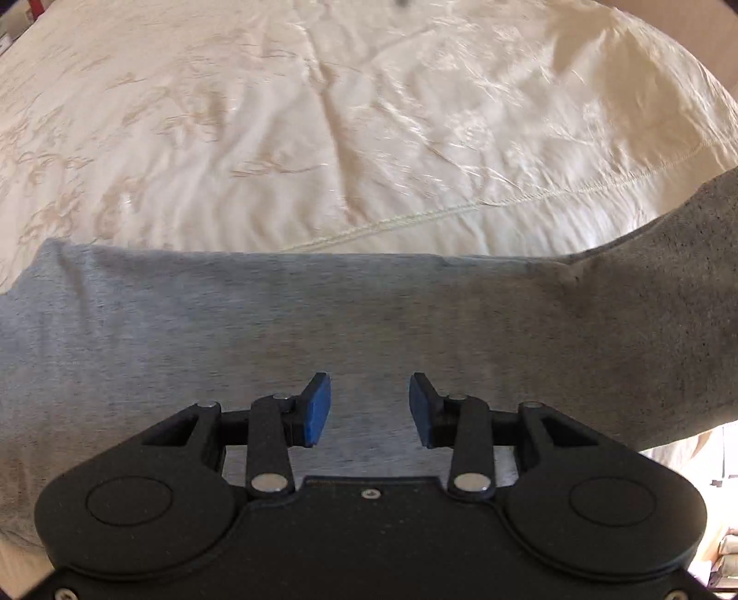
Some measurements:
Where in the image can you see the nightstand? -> I don't see any nightstand in this image.
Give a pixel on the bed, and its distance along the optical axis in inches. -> [277, 116], 11 inches
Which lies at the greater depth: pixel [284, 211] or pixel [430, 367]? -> Of pixel [284, 211] and pixel [430, 367], the one farther from the camera is pixel [284, 211].
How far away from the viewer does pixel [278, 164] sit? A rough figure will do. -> Pixel [278, 164] appears at a camera distance of 10 inches.
